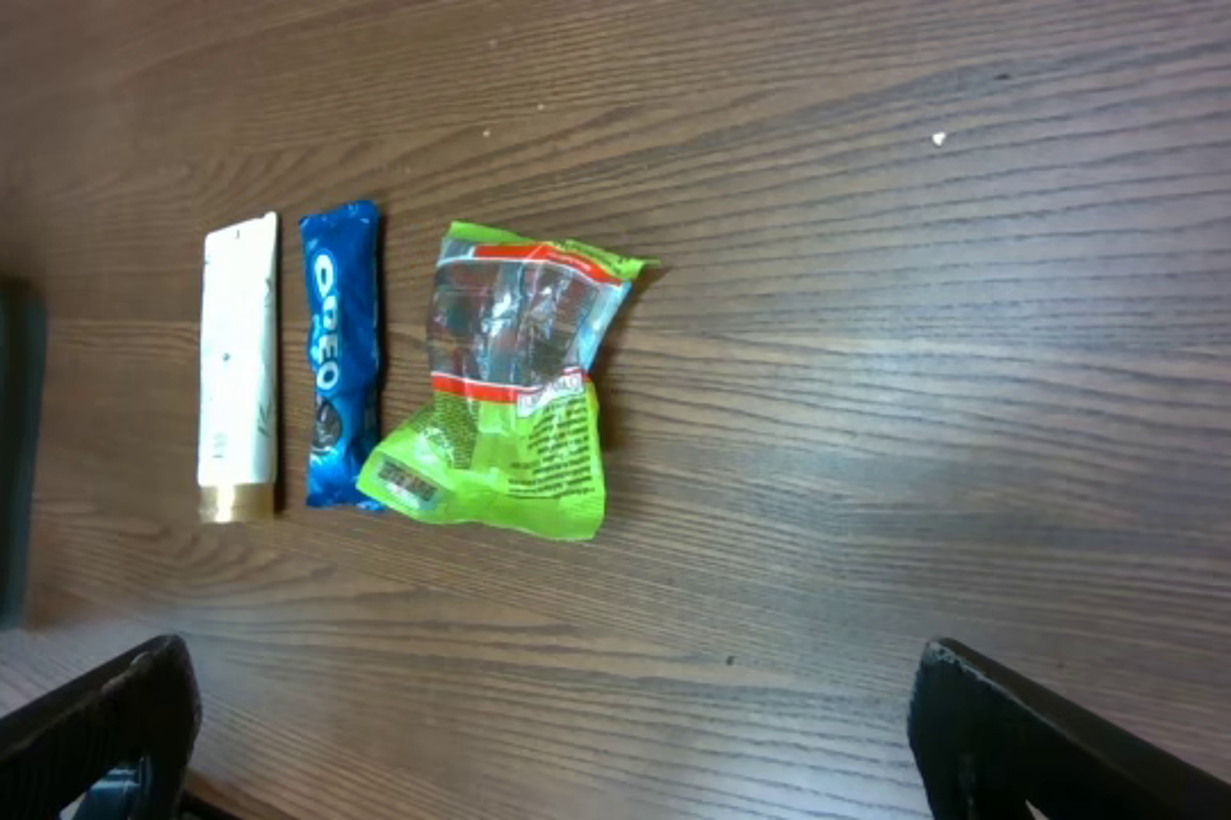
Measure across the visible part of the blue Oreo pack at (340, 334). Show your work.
Physical size ≈ 18.6 cm
Edges: (340, 208), (340, 504)
Size in pixels = 504 − 208 = 296 px
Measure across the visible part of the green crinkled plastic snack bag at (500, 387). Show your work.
Physical size ≈ 14.9 cm
Edges: (476, 521), (527, 241)
Size in pixels = √((527 − 476)² + (521 − 241)²) = 285 px
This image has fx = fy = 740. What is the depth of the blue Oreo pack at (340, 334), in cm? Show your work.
Depth = focal length × physical size ÷ size in pixels = 740 × 18.6 ÷ 296 = 46.5 cm
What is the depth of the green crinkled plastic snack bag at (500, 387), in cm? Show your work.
Depth = focal length × physical size ÷ size in pixels = 740 × 14.9 ÷ 285 = 38.7 cm
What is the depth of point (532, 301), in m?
0.380
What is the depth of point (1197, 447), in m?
0.282
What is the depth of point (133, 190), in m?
0.608
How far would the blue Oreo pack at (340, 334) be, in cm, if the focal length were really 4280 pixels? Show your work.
Depth = focal length × physical size ÷ size in pixels = 4280 × 18.6 ÷ 296 = 268.9 cm
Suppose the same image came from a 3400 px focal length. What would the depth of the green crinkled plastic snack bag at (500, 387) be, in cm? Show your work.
Depth = focal length × physical size ÷ size in pixels = 3400 × 14.9 ÷ 285 = 177.8 cm
